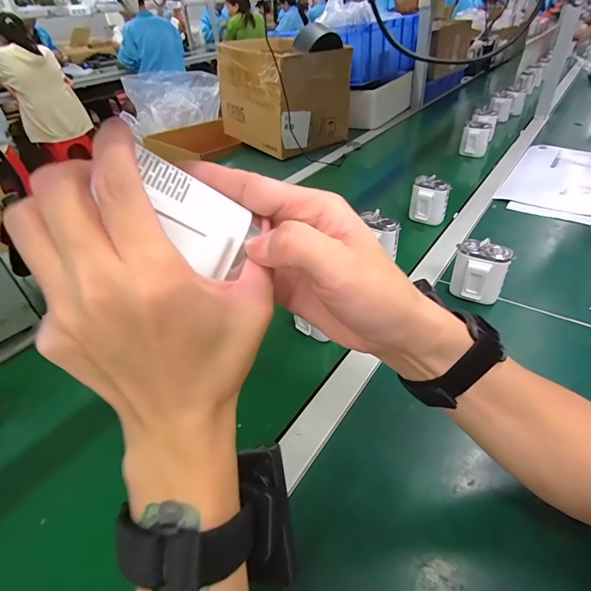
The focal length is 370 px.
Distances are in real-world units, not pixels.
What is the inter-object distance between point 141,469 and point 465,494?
308mm

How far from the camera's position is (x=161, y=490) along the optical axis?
0.553 feet

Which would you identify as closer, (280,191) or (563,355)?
(280,191)

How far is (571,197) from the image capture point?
77.7cm

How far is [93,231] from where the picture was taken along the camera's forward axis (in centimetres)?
14.5

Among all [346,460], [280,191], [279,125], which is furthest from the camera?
[279,125]

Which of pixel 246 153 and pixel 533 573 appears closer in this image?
pixel 533 573

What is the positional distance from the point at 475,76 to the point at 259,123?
149.7 cm

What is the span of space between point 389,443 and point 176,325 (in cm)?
31.6

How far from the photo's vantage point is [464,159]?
1028 millimetres

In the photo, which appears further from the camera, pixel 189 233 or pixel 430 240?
pixel 430 240

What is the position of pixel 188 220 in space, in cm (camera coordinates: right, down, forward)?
(-5.1, -3.6, 17.7)

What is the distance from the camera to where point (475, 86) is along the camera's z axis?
1967 millimetres

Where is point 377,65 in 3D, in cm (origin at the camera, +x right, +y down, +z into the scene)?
(27.9, -77.8, 124.8)

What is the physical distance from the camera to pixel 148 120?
1418 millimetres

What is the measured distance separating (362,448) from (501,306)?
12.09 inches

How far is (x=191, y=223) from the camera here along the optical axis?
176 millimetres

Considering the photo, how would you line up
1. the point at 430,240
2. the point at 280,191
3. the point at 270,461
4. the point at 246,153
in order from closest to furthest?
the point at 280,191, the point at 270,461, the point at 430,240, the point at 246,153

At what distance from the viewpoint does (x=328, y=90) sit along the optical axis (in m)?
1.064

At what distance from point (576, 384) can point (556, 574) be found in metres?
0.236

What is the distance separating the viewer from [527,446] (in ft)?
0.836

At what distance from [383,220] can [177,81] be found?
1272 millimetres

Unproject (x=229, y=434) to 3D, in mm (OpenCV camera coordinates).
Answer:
(-33, 69, 183)
